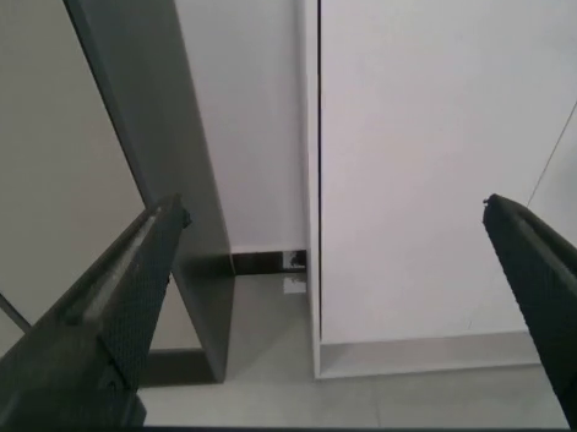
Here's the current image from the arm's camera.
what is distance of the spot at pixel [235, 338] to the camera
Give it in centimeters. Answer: The depth is 71.6 centimeters.
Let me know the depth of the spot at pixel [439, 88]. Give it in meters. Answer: I'd estimate 0.318 meters.
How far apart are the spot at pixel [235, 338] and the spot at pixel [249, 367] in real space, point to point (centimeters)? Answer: It's about 5.8 centimeters.
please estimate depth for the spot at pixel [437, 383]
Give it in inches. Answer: Roughly 26.3 inches.
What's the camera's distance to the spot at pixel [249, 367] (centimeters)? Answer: The spot at pixel [249, 367] sits about 68.7 centimeters away.
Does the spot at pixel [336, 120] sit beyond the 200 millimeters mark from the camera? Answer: Yes.
